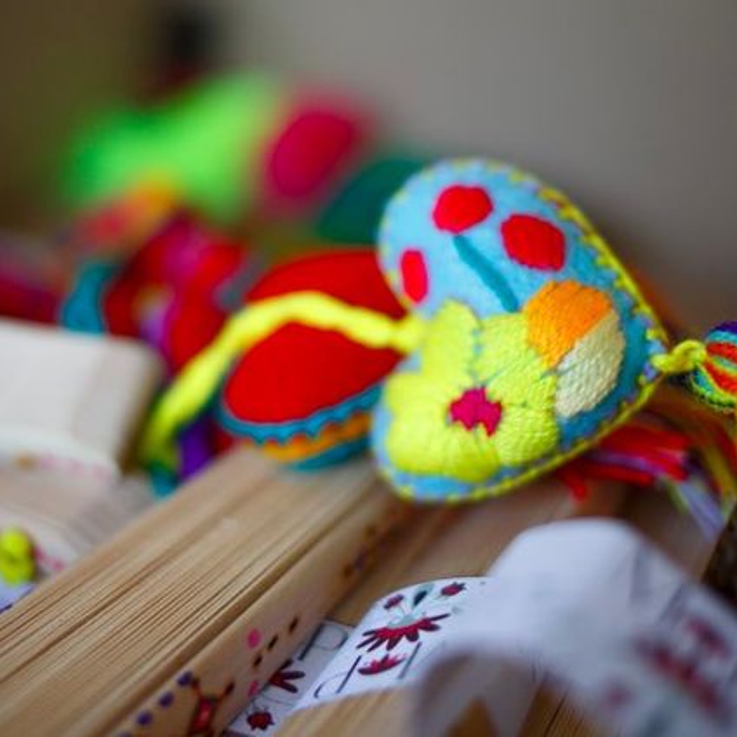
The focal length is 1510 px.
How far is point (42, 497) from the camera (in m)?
0.262
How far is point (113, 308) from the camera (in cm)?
30.6
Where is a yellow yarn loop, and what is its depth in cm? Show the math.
Position in the image: (254, 332)
Edge pixels: (150, 419), (414, 315)
Apparent size = √((414 - 150)² + (419 - 315)²) = 284 px
Physical size ≈ 5.0 cm
Distance from the camera = focal length · physical size / apparent size = 1510 · 5.0 / 284 = 26.6 cm
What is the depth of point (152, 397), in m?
0.279
